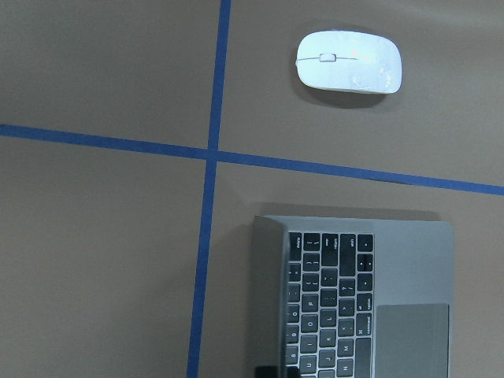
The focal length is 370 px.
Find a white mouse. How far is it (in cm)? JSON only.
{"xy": [342, 61], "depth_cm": 34.9}
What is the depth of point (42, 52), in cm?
31.4
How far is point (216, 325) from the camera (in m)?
0.33
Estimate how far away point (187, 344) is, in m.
0.33
